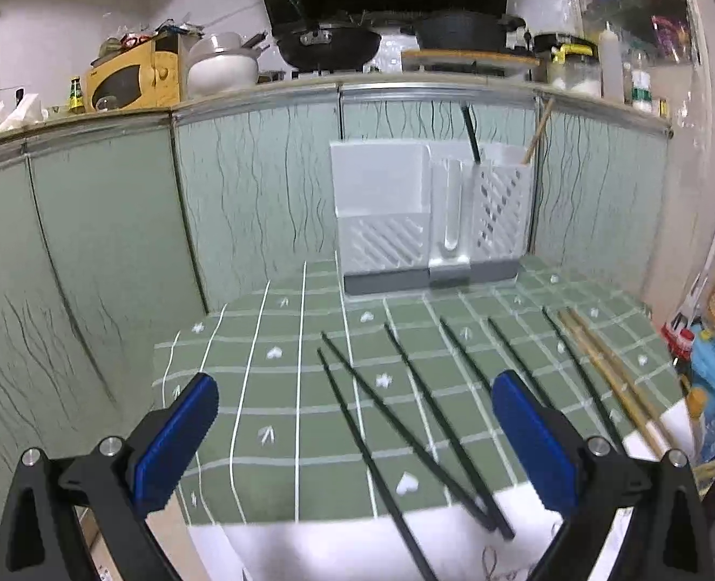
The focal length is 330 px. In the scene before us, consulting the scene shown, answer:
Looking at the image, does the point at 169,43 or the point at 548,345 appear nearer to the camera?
the point at 548,345

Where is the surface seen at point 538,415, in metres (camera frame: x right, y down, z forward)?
(0.052, 0.036, 0.080)

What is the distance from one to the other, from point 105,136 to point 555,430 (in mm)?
796

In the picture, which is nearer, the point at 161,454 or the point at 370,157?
the point at 161,454

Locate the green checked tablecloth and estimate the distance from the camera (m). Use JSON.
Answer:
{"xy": [299, 359], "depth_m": 0.310}

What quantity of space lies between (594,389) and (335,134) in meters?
0.68

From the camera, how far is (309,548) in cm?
15.1

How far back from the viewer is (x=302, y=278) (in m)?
0.46

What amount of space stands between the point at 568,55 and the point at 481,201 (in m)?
0.67

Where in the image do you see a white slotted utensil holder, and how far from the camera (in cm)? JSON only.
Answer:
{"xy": [431, 222], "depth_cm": 36.9}

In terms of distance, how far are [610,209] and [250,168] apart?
0.91 metres

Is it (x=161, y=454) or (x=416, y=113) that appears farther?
(x=416, y=113)

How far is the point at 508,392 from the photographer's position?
97 millimetres

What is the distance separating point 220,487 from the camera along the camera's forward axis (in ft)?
0.64

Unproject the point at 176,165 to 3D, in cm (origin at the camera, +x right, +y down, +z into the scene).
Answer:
(-48.4, -33.3, 74.8)

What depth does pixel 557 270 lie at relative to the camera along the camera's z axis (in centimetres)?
46.5

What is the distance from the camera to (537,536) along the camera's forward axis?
0.14 meters

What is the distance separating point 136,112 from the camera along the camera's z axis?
1.841 feet

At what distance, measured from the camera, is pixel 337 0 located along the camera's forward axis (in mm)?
866
